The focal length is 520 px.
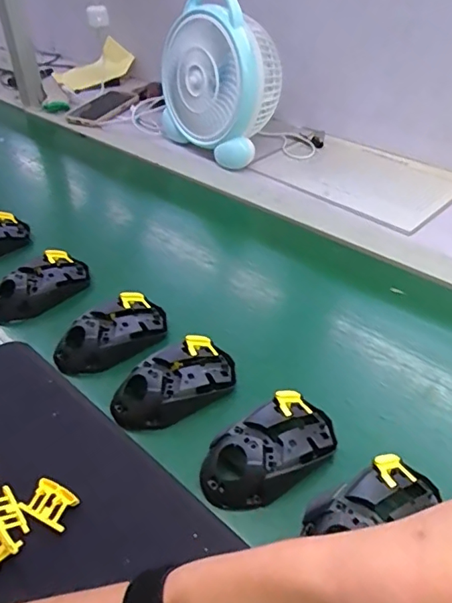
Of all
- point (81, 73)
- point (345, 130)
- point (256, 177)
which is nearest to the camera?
point (256, 177)

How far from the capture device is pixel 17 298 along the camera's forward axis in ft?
1.896

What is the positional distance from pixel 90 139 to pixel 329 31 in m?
0.507

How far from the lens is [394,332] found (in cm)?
55.6

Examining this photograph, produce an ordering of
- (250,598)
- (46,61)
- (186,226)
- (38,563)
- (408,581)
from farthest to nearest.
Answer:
(46,61), (186,226), (38,563), (250,598), (408,581)

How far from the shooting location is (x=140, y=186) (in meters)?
1.170

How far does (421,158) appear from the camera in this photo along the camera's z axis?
2.898 feet

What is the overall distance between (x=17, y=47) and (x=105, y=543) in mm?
1007

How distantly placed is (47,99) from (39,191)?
0.205 meters

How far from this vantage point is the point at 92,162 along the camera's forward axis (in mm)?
1133

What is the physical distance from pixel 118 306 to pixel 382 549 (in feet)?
1.290

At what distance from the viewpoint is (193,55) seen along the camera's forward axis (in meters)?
0.816

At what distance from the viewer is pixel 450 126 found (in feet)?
2.699

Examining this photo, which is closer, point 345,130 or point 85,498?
point 85,498

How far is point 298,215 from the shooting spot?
2.441 feet

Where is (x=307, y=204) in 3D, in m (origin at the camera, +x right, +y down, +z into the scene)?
(0.123, -0.146, 0.765)

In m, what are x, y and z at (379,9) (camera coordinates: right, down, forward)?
(0.253, -0.483, 0.820)

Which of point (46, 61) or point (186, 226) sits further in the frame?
point (46, 61)

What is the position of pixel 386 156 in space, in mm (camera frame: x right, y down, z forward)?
(285, -259, 901)

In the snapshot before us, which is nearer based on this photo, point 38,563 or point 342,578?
point 342,578

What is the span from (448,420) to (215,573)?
11.64 inches

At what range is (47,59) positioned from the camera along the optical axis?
1.423 metres

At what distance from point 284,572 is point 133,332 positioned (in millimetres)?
337
